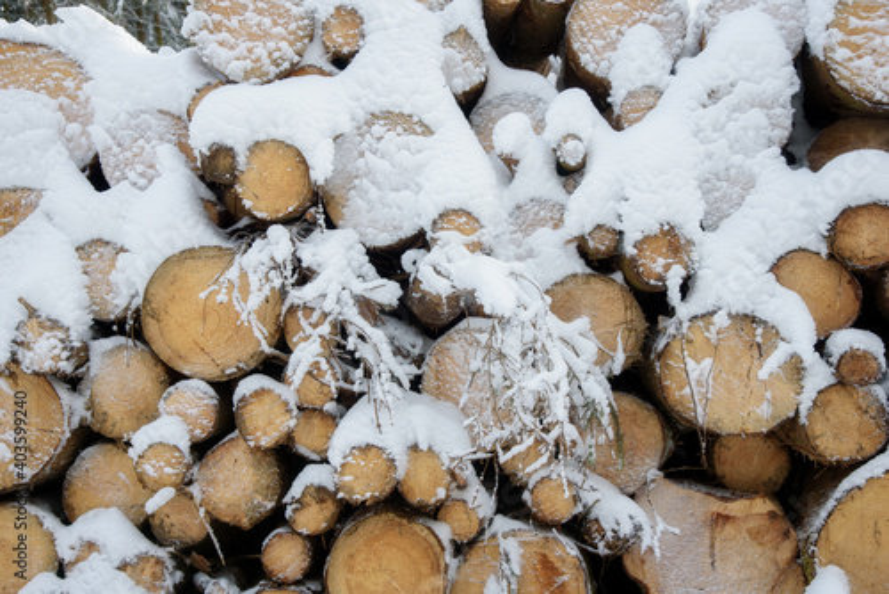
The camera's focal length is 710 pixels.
the log at x=726, y=376 real width (metres) = 0.3
